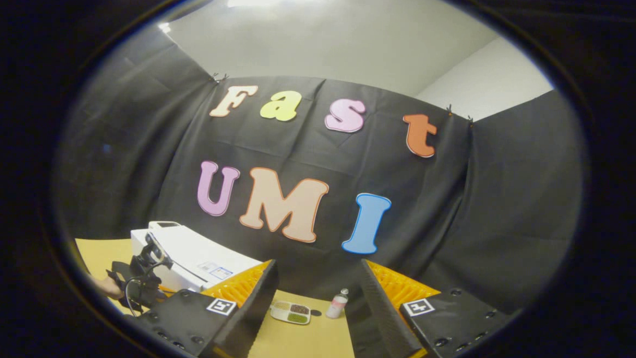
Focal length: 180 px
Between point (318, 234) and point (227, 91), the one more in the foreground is point (318, 234).
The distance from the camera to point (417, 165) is 74.6 centimeters.
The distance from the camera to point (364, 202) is 74.2 centimeters.
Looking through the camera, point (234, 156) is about 82.0 centimeters away.
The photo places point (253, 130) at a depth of 84.2 centimeters.
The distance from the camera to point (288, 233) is 74.2 centimeters.
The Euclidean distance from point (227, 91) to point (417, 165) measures 127.1 centimeters.
